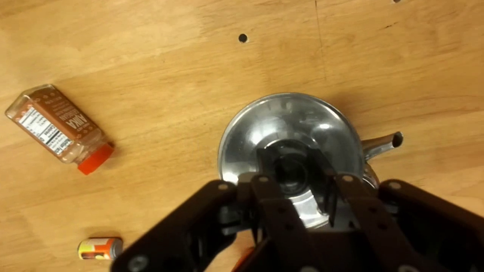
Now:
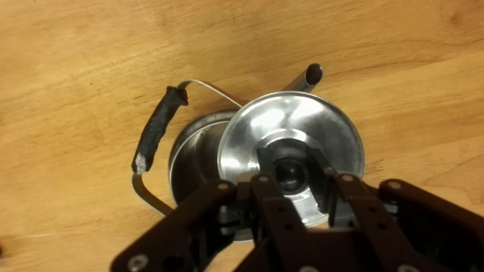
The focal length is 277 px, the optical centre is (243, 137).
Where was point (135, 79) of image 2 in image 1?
hidden
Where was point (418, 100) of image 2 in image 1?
[458, 138]
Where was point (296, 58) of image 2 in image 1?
[370, 107]
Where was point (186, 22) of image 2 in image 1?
[286, 80]
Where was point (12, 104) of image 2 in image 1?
[139, 138]
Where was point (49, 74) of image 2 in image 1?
[171, 117]
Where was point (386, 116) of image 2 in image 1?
[433, 148]
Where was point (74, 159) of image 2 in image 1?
[186, 177]
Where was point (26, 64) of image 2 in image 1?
[152, 109]
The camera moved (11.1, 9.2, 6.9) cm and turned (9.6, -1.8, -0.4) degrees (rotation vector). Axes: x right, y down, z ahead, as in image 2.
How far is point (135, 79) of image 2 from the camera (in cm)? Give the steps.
In image 1: hidden, so can't triangulate
Estimated depth: about 26.5 cm
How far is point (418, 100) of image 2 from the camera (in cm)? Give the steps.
In image 1: (458, 138)
Lens distortion: small
Without the rotation = (458, 138) rotated by (-9.6, 1.8, 0.4) degrees = (476, 187)
Disparity in y = 187 - 100 = 87 px
Pixels from centre = 187 - 137 = 50 px
Depth = (focal length * move down - pixels from centre * move ahead) / disparity = (277 * 9.2 - 50 * 6.9) / 87 = (2548.4 - 345) / 87 = 2203.4 / 87 = 25.3 cm
